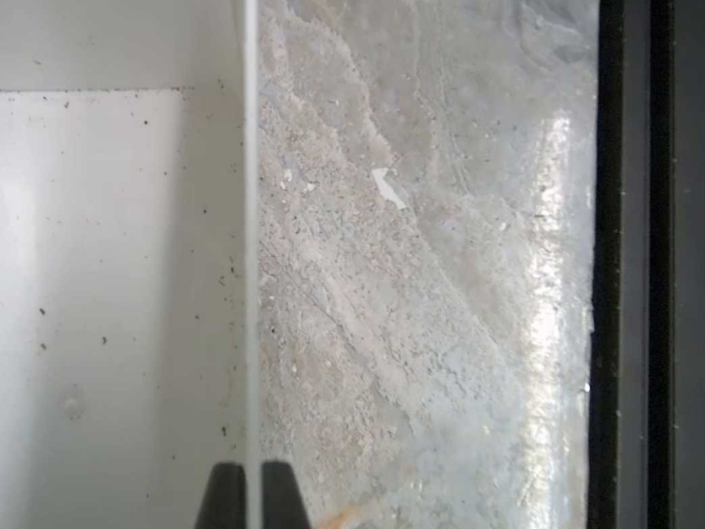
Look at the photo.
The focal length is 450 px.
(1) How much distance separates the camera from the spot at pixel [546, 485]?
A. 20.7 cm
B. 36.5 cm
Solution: A
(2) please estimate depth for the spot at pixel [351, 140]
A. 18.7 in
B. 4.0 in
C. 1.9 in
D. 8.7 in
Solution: D
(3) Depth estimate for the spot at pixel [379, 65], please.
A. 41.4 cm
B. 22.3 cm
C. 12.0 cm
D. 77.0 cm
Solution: B
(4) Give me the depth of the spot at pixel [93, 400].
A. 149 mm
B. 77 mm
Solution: A
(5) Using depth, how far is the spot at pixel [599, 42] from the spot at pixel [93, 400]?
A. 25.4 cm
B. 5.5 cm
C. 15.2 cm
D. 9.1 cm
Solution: A
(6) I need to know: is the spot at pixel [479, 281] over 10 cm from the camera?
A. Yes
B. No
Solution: A
